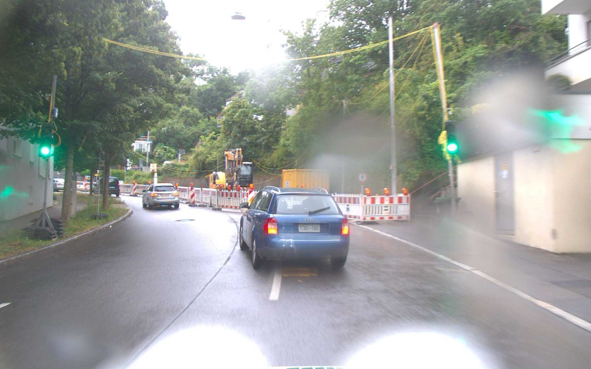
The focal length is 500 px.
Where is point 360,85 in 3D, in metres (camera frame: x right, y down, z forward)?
(4.20, -6.14, 32.30)

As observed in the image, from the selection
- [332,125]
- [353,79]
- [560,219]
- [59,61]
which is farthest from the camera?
[353,79]

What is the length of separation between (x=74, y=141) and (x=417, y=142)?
46.3 ft

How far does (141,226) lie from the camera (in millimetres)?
18844

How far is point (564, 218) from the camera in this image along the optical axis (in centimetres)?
1079

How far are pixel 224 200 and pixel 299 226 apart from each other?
2003cm

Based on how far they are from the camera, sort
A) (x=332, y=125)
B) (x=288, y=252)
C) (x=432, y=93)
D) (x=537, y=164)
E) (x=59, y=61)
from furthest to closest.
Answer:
(x=332, y=125) > (x=432, y=93) > (x=59, y=61) > (x=537, y=164) > (x=288, y=252)

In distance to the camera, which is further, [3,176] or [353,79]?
[353,79]

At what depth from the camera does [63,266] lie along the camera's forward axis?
9.94 m

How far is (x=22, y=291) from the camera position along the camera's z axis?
777cm

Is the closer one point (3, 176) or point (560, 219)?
point (560, 219)

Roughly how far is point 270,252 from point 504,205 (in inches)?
309

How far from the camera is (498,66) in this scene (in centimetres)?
2314

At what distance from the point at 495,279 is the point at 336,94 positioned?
28777 mm

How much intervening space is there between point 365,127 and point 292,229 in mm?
19396

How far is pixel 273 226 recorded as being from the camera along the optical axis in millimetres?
7753

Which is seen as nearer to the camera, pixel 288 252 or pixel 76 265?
pixel 288 252

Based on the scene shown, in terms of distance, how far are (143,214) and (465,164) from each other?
53.7 ft

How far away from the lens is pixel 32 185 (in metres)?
23.4

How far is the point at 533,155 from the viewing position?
38.3 feet

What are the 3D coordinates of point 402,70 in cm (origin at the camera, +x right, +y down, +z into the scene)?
(555, -564, 2582)

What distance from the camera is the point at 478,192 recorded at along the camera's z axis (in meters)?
14.6

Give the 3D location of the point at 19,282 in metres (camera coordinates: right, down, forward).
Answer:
(-4.69, 1.58, 8.53)
